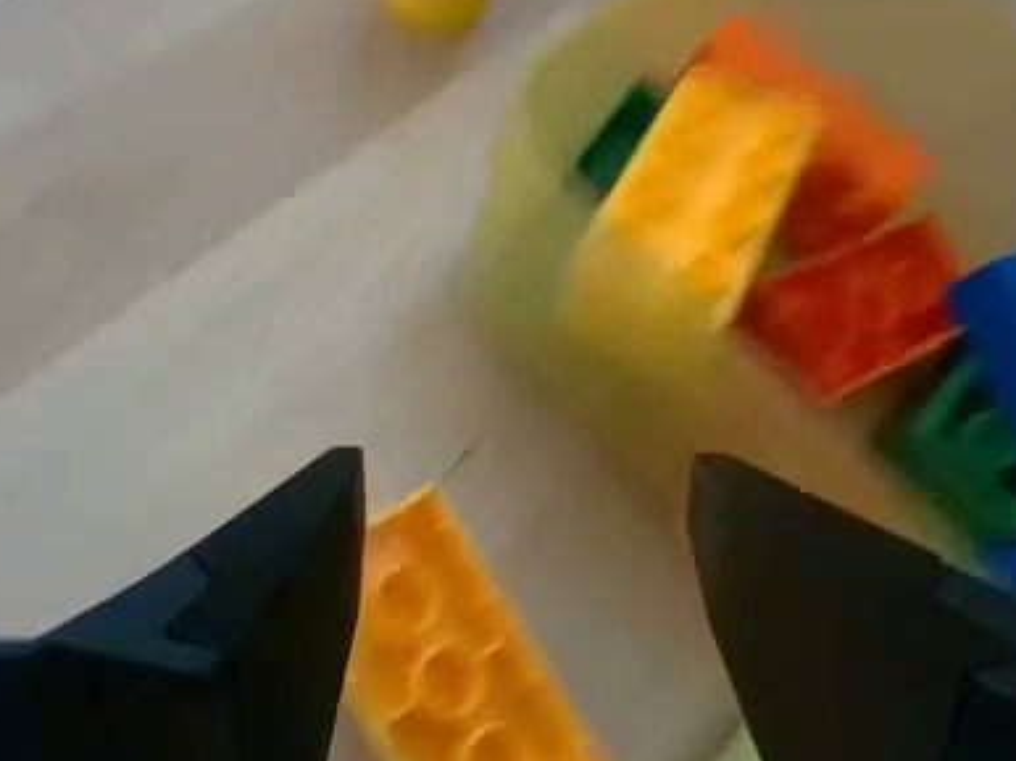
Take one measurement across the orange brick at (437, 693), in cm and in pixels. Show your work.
Actual size: about 3.4 cm
Edge pixels: (366, 738), (529, 637)
Size in the image = sqrt((529 - 366)^2 + (738 - 637)^2) = 192 px
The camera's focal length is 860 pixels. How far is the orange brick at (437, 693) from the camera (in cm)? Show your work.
Depth = focal length * actual size / size in the image = 860 * 3.4 / 192 = 15.2 cm
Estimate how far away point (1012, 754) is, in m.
0.053
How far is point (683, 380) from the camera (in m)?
0.165
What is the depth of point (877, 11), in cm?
28.5
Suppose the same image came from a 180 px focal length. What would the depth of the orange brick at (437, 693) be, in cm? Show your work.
Depth = focal length * actual size / size in the image = 180 * 3.4 / 192 = 3.2 cm
